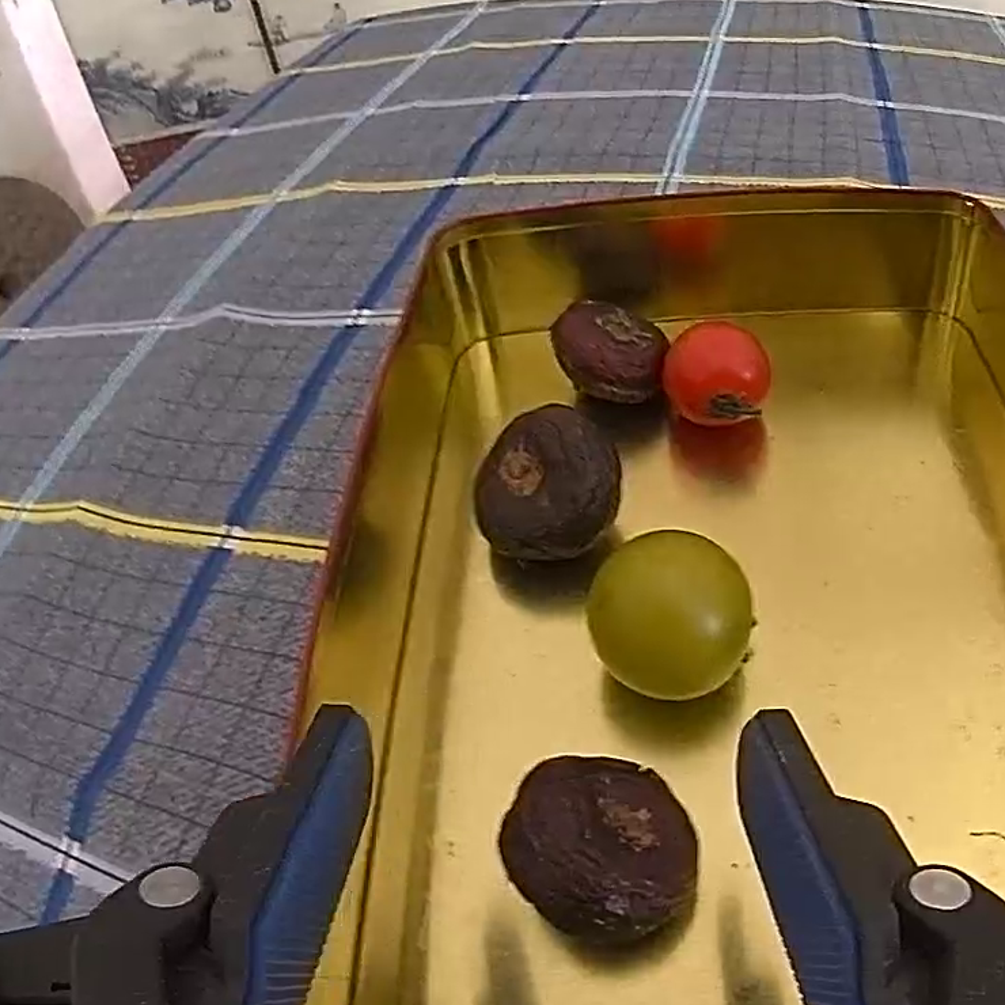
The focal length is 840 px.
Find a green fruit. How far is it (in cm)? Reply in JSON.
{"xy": [670, 614], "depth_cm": 17.1}
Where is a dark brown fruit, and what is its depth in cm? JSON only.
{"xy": [595, 834], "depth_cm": 14.3}
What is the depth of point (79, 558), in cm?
24.8
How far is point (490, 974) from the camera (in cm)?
15.2
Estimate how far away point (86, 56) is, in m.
1.337
